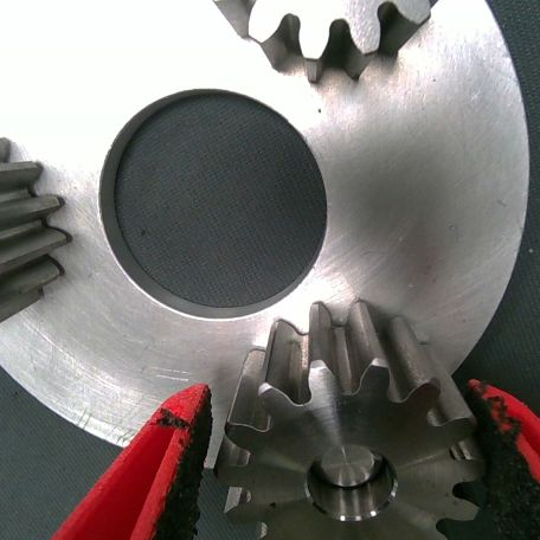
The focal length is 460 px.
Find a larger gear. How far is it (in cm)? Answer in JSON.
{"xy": [347, 450], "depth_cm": 8.6}
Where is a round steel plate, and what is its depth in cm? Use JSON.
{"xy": [418, 145], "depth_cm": 9.5}
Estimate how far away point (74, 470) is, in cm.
12.5
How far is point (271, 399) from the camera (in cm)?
7.8
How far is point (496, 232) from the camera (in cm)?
9.9
